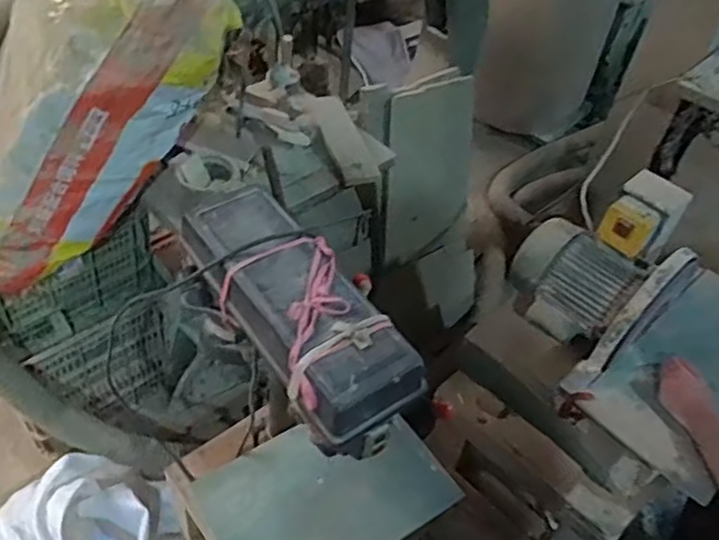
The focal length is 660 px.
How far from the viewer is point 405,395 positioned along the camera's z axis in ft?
2.573

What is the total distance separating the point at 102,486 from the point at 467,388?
2.644ft

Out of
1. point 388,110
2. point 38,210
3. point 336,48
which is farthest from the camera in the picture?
point 336,48

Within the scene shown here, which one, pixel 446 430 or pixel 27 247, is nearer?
pixel 27 247

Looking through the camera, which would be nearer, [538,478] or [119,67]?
[119,67]

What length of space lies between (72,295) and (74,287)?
0.068 feet

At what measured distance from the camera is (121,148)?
108.6 cm

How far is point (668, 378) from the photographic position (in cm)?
112.9

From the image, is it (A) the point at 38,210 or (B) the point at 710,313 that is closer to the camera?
(A) the point at 38,210

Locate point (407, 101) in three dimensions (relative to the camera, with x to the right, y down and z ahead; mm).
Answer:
(110, -391, 1539)

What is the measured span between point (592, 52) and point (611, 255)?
1.492 m

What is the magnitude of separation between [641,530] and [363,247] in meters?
0.942

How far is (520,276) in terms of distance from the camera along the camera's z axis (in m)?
1.339

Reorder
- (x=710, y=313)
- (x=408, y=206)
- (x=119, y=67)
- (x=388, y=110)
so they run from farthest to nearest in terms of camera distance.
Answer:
(x=408, y=206)
(x=388, y=110)
(x=710, y=313)
(x=119, y=67)

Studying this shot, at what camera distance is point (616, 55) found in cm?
254.7

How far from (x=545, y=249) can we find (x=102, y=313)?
0.990m

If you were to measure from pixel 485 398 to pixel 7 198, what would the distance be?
3.333 ft

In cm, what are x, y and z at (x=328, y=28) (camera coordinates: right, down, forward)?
(-10.1, -77.9, 211.8)

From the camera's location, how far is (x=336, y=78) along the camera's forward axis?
2.291 metres

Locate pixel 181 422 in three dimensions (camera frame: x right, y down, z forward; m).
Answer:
(-0.465, 0.398, 1.721)

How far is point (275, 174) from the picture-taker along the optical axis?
1303mm

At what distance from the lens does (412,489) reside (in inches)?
40.07

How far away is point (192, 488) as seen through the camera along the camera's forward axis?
1011 millimetres
